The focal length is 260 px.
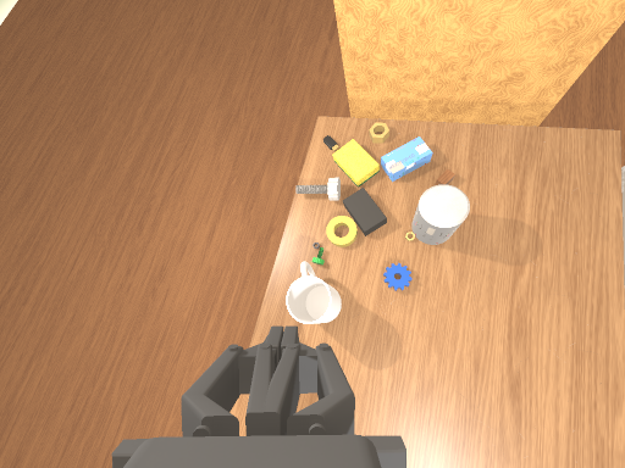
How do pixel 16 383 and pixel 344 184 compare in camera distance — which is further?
pixel 16 383

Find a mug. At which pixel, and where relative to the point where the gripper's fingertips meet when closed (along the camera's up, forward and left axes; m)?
[313, 299], offset (-0.066, 0.371, -0.017)

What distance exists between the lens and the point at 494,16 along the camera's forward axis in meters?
0.598

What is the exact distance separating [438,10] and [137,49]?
8.263ft

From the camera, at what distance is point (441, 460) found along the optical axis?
1.339 feet

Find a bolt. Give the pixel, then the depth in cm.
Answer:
[319, 257], 53.7 cm

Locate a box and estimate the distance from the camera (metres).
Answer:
[364,211], 0.525 metres

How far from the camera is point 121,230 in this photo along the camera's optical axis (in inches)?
63.51

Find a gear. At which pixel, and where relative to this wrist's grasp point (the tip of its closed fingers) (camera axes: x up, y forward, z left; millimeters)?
(402, 273), offset (-9, 331, -181)

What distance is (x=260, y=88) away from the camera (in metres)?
1.692

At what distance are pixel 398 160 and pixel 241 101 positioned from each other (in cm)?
149.6

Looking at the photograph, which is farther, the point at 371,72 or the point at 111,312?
the point at 111,312

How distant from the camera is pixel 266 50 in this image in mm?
1785

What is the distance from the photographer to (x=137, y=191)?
1679 mm

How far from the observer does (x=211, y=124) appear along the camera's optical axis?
5.575 feet

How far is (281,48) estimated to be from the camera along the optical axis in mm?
1758

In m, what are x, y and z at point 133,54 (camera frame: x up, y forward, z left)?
(1.464, 2.154, 1.454)

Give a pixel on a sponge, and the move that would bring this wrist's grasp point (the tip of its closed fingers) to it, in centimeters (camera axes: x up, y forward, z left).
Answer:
[355, 162], offset (21.7, 41.2, -10.9)

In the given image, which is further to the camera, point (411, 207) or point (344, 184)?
point (344, 184)

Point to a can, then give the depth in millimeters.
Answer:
(440, 213), 412 millimeters

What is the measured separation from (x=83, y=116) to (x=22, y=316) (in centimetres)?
148.9

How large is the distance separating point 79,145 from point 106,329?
1.428 metres

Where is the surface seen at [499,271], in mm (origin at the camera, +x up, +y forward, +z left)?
(-65, 466, -330)
